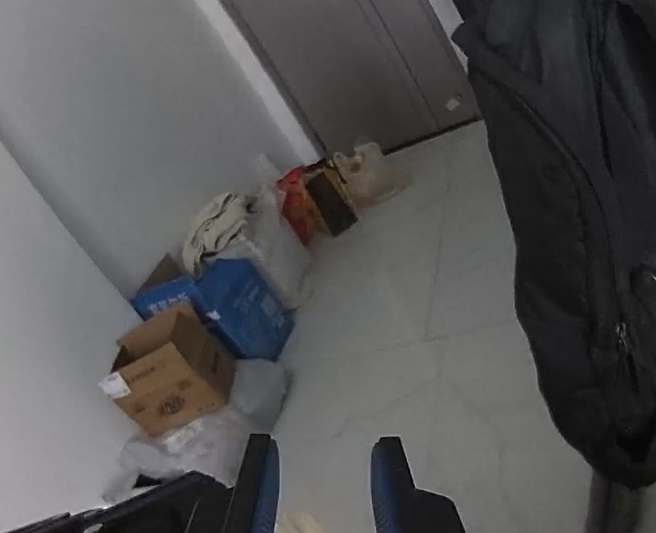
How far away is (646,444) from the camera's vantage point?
12.70 inches

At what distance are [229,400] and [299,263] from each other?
0.61 metres

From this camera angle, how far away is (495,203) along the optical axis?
1.57 m

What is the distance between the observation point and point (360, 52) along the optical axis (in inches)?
87.56

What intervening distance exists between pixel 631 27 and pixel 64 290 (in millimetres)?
1322

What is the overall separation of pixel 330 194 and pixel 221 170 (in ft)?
1.47

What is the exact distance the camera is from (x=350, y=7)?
6.908 ft

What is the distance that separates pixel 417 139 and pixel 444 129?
14.8 cm

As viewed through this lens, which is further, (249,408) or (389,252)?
(389,252)

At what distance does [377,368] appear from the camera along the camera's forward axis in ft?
4.01

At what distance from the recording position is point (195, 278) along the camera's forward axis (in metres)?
1.36

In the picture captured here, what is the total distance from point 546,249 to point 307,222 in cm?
173.1

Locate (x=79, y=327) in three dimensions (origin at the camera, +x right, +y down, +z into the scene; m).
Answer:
(-0.648, 0.147, 1.228)

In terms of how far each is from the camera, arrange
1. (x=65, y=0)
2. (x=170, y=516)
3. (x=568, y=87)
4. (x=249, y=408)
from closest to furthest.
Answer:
(x=170, y=516), (x=568, y=87), (x=249, y=408), (x=65, y=0)

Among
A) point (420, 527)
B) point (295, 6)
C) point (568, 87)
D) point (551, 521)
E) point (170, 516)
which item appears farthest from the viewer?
point (295, 6)

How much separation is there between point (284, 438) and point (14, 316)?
0.73m

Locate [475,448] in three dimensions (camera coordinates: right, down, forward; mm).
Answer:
(276, 334, 889)

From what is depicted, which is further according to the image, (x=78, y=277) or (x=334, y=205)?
(x=334, y=205)

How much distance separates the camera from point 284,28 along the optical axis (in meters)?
2.23

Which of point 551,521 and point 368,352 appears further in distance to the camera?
point 368,352

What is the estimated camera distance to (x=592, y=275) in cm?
25.8

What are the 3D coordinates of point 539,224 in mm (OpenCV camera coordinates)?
(115, -25, 264)

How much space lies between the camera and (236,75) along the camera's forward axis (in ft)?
7.39
